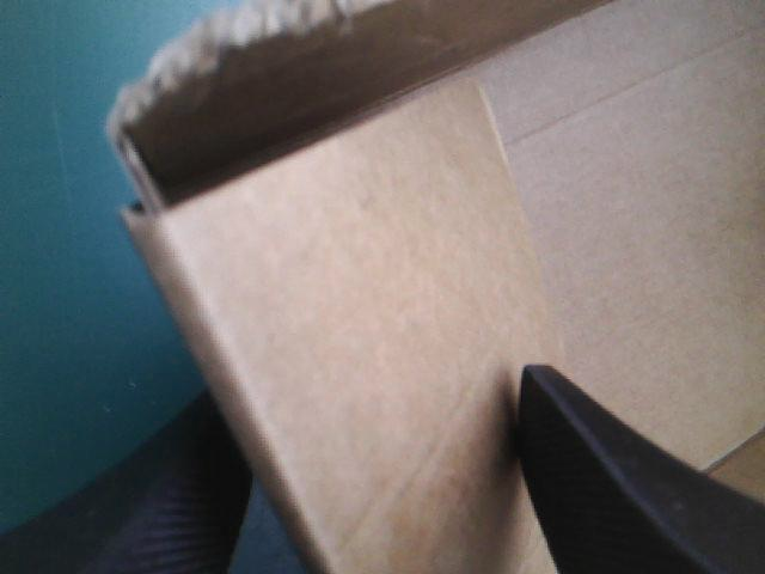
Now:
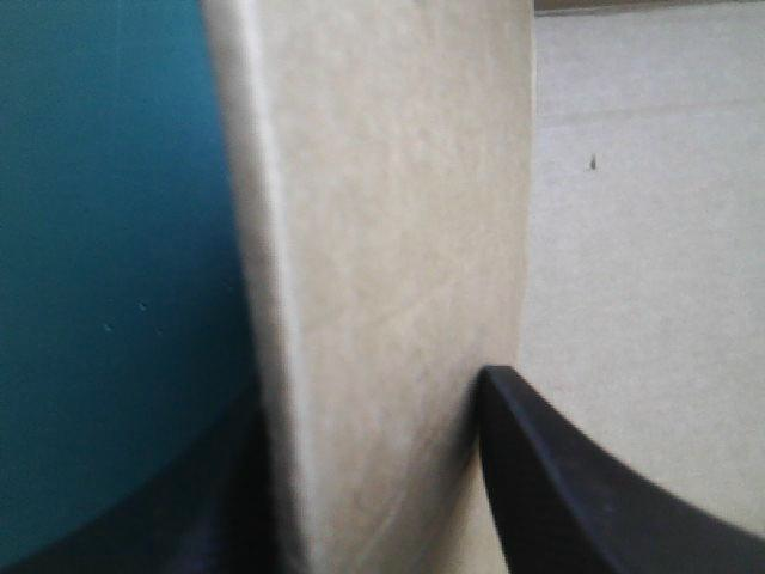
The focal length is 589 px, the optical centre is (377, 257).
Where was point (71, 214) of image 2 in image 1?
[55, 322]
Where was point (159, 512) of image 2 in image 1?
on the gripper
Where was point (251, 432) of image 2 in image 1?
on the gripper
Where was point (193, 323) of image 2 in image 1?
[178, 386]
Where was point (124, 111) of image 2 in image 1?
[83, 229]
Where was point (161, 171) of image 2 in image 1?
[124, 269]
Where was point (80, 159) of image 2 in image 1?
[54, 276]
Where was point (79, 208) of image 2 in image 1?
[61, 316]
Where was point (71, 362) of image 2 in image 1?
[81, 447]
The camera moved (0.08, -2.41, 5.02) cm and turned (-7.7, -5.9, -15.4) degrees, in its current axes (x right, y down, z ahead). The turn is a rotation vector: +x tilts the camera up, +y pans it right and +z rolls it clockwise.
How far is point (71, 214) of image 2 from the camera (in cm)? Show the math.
Match in image 1: (55, 322)
Lens distortion: small
With the camera's turn undone = (55, 322) rotated by (7.7, 5.9, 15.4) degrees = (133, 166)
Shift in x = 133 - 71 = 62 px
Pixels from centre = 133 - 377 = -244 px
Depth = (focal length * move right - pixels from centre * move ahead) / shift = (589 * 0.08 - (-244) * 5.02) / 62 = (47.12 - (-1224.88)) / 62 = 1272 / 62 = 20.5 cm
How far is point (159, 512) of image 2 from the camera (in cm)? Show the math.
Match in image 1: it moves with the camera, so can't triangulate
Depth: about 7.2 cm
